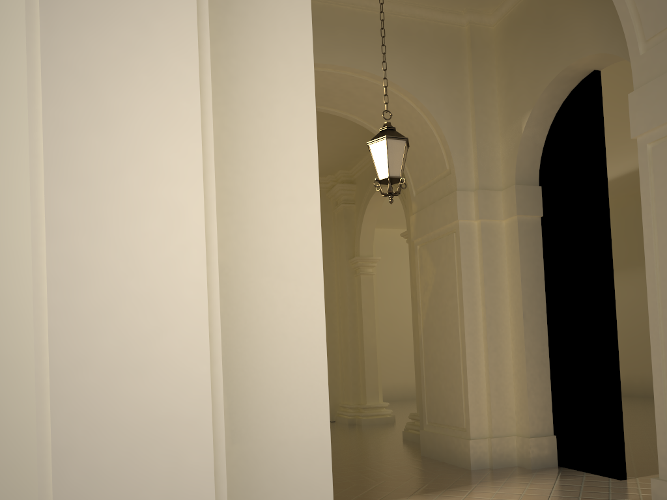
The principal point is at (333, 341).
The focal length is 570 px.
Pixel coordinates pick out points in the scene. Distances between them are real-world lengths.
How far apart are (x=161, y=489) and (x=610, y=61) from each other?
7.43 meters

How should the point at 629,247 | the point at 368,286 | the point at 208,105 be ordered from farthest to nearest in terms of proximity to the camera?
1. the point at 629,247
2. the point at 368,286
3. the point at 208,105

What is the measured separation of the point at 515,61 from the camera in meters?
8.02

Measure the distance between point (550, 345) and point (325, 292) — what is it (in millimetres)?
8182

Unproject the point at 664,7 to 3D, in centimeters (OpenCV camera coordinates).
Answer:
(285, -288, 492)

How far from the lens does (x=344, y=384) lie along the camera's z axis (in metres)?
15.2

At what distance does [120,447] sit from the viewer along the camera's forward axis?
6.69 ft

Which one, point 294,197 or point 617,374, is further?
point 617,374

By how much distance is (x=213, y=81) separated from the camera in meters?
2.62

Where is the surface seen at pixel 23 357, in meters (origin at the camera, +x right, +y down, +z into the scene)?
(-1.93, 0.10, 3.55)

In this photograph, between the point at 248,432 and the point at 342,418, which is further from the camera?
the point at 342,418

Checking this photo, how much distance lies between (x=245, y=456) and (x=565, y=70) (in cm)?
689

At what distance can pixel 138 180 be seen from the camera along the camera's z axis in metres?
2.11

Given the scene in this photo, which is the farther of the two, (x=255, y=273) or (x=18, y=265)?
(x=18, y=265)

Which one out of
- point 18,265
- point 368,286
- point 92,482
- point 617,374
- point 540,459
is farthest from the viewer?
point 368,286

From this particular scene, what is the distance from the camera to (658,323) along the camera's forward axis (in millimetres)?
5152

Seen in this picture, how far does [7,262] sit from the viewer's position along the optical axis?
3.55 m

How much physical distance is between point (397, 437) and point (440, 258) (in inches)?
173

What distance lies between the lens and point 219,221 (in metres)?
2.59

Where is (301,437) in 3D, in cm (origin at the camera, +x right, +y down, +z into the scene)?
(-15, 45, 267)

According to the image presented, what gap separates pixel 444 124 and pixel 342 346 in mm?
7921

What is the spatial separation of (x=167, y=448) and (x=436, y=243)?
7356mm

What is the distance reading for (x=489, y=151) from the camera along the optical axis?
27.4 ft
